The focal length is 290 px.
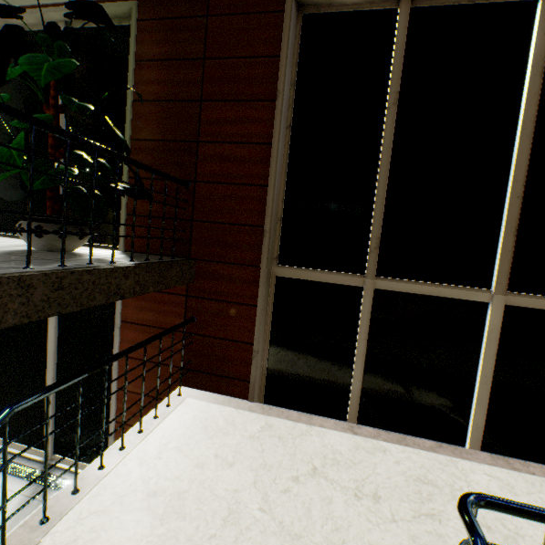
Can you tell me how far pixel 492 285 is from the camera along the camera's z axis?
10.7 ft

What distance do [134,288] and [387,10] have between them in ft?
13.5

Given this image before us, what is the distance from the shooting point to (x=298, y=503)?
7.93 ft

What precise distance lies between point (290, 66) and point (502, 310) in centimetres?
375

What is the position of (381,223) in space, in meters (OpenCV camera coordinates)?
(1.28, -0.59, 3.42)

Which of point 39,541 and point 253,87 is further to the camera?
point 253,87

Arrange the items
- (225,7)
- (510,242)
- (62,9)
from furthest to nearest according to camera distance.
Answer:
(62,9) → (225,7) → (510,242)

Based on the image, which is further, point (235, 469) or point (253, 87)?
point (253, 87)

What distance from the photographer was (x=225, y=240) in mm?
3737

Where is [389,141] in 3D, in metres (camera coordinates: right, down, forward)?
(1.35, -1.52, 3.32)

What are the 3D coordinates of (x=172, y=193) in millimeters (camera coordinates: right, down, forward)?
(-1310, -1053, 3845)

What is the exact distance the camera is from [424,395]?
353 cm

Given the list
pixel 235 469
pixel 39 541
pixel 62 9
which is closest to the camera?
pixel 39 541

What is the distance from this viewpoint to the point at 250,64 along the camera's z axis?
3.48m

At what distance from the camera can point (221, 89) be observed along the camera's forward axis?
11.8ft

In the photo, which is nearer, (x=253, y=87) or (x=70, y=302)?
(x=70, y=302)

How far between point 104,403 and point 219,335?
156 cm

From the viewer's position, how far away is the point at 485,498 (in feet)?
4.60

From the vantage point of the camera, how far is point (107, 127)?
11.4 ft

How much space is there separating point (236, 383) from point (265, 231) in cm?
202

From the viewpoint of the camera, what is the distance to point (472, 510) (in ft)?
4.38

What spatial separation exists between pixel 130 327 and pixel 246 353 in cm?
174

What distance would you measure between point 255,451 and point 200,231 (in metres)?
2.59
